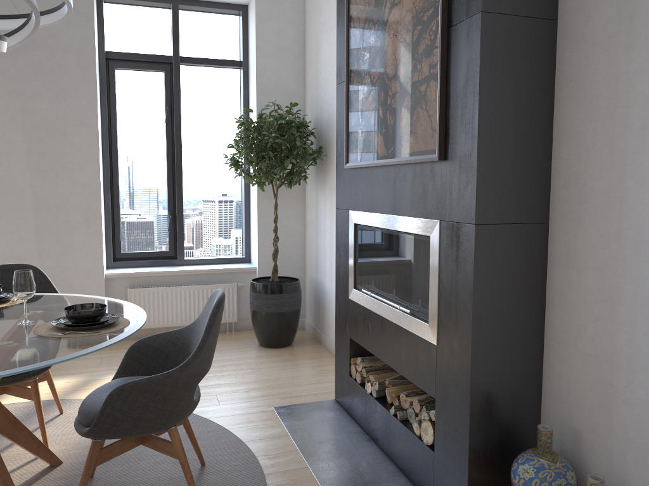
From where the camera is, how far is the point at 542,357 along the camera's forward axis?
84.8 inches

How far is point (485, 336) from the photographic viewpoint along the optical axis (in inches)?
81.2

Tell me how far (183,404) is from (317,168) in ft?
9.70

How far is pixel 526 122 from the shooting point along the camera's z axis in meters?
2.03

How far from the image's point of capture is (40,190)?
14.7 feet

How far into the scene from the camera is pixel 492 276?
2.05 metres

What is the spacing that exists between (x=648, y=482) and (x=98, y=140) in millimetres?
4317

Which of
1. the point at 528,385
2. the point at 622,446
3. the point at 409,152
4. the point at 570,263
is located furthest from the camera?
the point at 409,152

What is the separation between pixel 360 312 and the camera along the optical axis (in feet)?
10.1

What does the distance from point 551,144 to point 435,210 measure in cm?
50

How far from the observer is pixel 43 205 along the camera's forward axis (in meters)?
4.50

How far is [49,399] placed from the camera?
11.6 feet

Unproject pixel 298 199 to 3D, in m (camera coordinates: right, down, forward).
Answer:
(-0.24, -0.40, 5.15)

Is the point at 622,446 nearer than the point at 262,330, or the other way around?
the point at 622,446

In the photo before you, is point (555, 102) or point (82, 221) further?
point (82, 221)

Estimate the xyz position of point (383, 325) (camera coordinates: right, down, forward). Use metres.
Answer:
(0.29, 0.41, 2.79)

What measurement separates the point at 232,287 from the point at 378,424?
8.25 feet

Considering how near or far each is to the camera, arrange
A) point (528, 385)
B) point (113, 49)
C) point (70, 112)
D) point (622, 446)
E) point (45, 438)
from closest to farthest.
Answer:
point (622, 446) → point (528, 385) → point (45, 438) → point (70, 112) → point (113, 49)

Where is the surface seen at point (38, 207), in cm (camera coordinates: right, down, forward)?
(-228, -29, 449)

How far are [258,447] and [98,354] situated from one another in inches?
84.7

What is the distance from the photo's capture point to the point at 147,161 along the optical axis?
5.15 metres

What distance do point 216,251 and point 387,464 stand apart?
3.19m

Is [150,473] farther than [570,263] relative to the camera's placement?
Yes
